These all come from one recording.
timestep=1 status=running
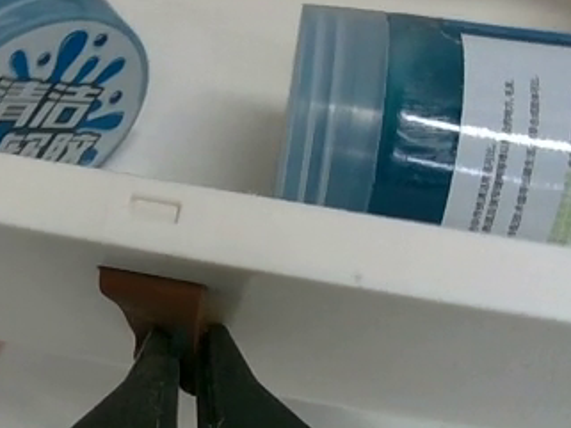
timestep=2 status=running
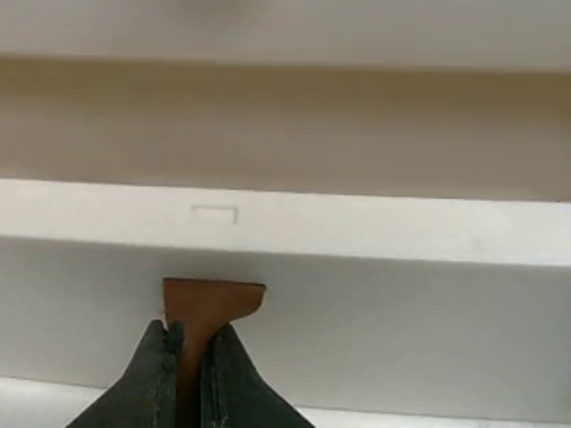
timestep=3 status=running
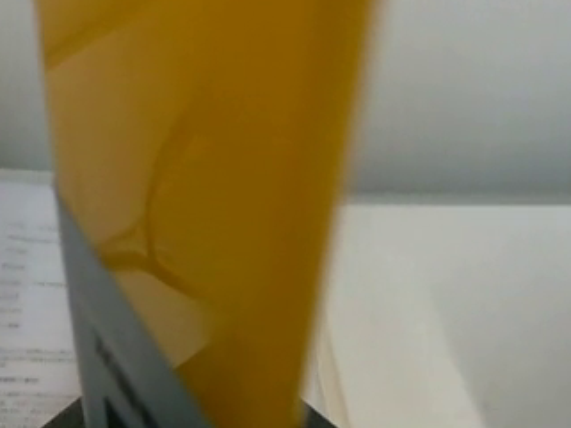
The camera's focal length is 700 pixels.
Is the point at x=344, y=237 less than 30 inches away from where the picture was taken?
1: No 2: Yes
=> 2
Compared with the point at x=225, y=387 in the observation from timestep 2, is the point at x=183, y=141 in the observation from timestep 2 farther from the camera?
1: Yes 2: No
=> 1
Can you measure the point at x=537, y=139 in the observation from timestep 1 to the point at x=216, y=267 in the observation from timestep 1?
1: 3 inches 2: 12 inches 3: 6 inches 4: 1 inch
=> 1
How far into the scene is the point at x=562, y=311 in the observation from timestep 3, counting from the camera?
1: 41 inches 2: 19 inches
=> 2
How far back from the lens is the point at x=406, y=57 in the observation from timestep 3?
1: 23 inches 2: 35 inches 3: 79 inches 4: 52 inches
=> 1
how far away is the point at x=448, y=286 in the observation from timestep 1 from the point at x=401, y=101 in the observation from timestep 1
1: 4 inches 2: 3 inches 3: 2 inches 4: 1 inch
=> 3
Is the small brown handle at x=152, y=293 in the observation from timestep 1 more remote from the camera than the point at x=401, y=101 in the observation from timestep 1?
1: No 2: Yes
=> 1
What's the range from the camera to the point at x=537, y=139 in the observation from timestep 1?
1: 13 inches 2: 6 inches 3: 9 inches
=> 2
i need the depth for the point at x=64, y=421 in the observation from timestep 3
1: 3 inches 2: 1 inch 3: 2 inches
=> 1
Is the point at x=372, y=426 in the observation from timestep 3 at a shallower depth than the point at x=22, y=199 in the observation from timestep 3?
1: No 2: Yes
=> 2
